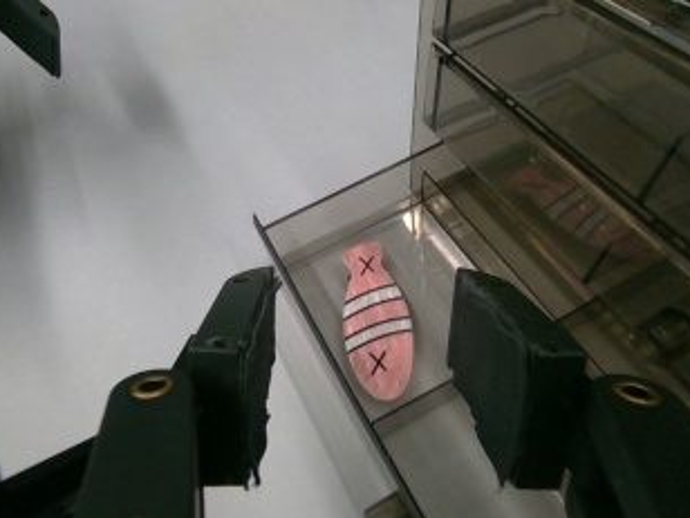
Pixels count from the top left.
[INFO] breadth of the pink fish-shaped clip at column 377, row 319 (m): 0.02
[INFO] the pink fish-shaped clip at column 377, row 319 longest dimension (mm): 56
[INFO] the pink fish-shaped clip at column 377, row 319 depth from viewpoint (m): 0.17
